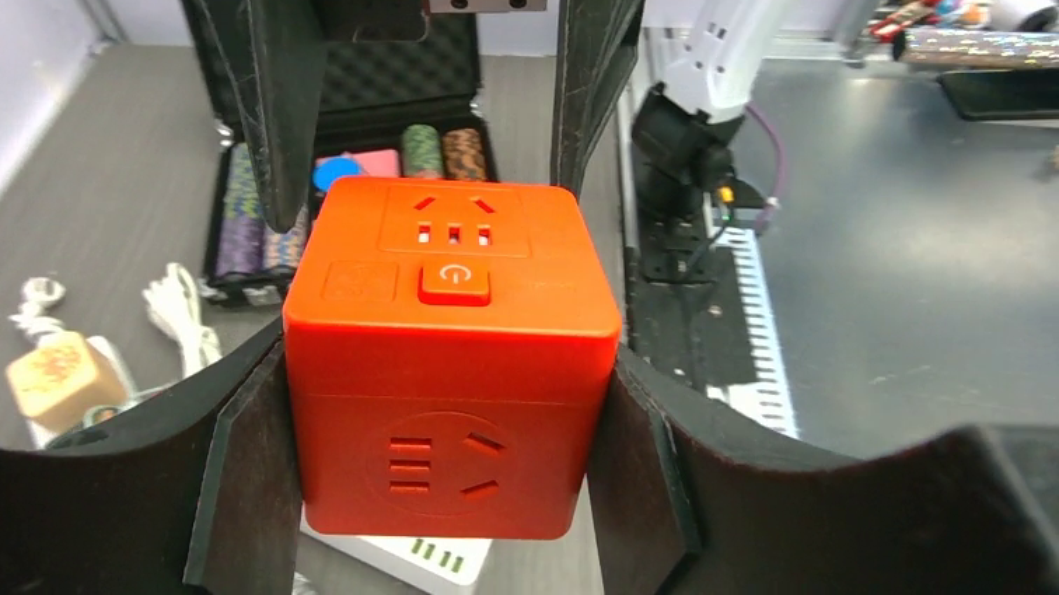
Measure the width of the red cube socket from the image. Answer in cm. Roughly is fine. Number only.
6
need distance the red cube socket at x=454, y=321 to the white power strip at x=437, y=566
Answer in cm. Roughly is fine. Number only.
38
